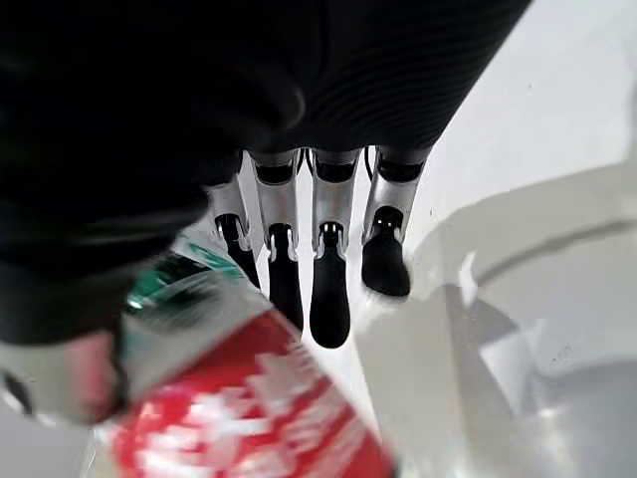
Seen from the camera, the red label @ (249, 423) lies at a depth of 7.0 cm.
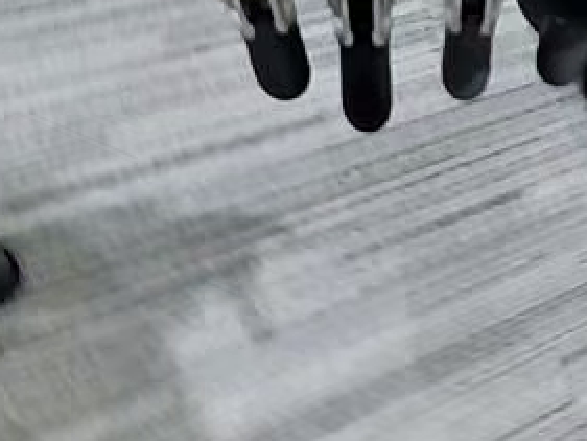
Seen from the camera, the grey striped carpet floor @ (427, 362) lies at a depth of 56.9 cm.
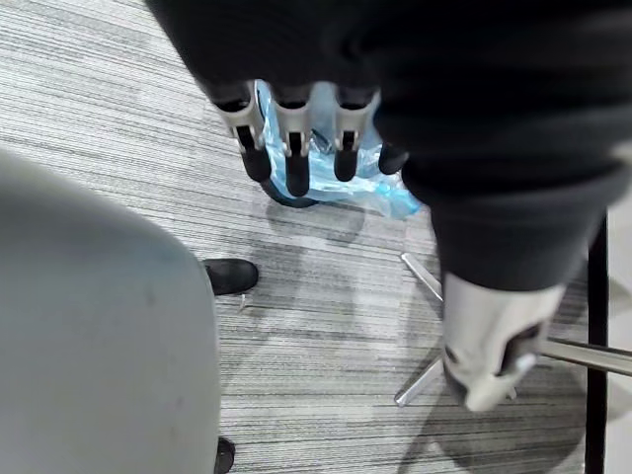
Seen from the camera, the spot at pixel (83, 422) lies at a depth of 10.5 cm.
